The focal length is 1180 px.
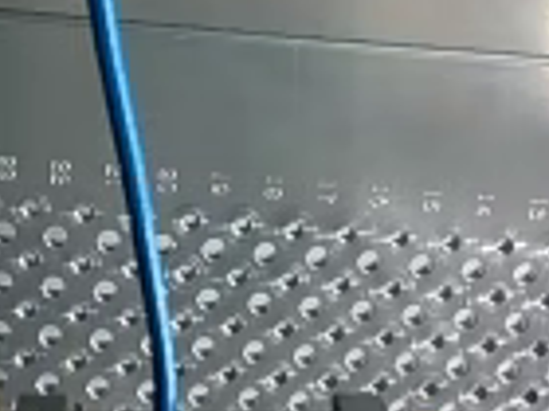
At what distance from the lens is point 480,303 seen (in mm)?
461

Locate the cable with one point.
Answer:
(123, 154)

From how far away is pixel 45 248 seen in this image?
441mm

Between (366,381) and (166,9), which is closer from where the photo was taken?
(166,9)

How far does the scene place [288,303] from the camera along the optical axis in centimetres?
45.4

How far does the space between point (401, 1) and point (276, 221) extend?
0.091m

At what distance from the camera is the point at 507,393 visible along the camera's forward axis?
1.545ft

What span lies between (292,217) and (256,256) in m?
0.020

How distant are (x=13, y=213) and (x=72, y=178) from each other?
2.6 centimetres

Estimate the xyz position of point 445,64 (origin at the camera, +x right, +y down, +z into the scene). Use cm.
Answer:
(6.1, -5.0, 43.9)

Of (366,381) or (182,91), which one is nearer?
(182,91)

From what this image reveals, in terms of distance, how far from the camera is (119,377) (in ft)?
1.496

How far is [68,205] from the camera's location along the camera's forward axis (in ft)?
1.439

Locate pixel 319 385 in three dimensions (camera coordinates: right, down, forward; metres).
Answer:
(0.018, 0.071, 0.464)

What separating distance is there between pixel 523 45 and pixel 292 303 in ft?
0.414

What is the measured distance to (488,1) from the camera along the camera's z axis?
43.5cm

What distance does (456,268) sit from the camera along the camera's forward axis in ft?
1.500
